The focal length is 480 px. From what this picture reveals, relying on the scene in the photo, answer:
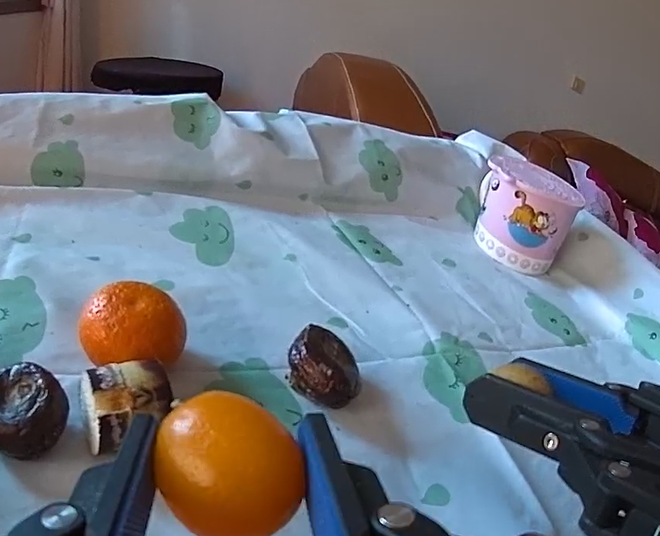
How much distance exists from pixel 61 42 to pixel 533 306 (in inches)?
88.97

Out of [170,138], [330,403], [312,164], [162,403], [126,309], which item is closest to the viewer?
[162,403]

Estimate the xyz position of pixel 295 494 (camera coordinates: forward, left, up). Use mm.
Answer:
(97, 6, -51)

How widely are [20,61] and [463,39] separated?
7.286 ft

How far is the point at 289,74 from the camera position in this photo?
92.37 inches

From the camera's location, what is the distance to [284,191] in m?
0.392

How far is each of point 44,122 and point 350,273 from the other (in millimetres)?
268

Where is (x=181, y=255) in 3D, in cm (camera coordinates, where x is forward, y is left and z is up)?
(28.3, 9.2, 0.9)

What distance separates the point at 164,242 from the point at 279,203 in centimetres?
12.1

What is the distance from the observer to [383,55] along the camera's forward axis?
2.331 m

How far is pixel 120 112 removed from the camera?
0.349 meters

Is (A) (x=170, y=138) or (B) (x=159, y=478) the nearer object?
(B) (x=159, y=478)

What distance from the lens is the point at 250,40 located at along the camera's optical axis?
2.229 m

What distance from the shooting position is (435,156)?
487 mm

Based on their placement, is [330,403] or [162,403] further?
[330,403]

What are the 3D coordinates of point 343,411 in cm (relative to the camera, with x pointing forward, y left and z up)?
(20.9, -0.7, -6.5)

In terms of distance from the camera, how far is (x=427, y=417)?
22.0 centimetres

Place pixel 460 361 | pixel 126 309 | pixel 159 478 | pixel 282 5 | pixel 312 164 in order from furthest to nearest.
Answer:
pixel 282 5 > pixel 312 164 > pixel 460 361 > pixel 126 309 > pixel 159 478

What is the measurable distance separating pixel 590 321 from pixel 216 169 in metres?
0.350

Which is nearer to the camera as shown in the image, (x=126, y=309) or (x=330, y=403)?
(x=126, y=309)

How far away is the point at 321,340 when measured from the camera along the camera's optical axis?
8.27 inches

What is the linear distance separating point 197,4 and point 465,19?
141.1cm

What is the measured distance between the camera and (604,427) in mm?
117
